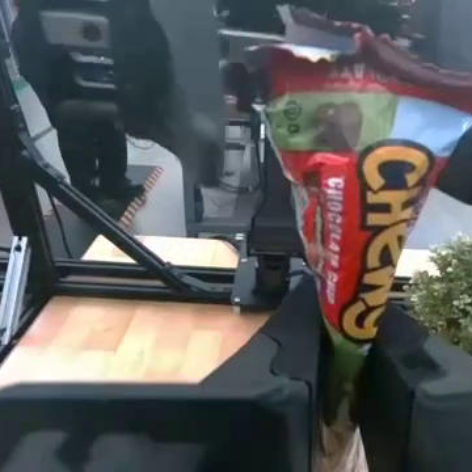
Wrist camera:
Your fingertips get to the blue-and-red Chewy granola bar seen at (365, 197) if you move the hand 0.2 centimetres right, 3.6 centimetres up and 2.7 centimetres back.
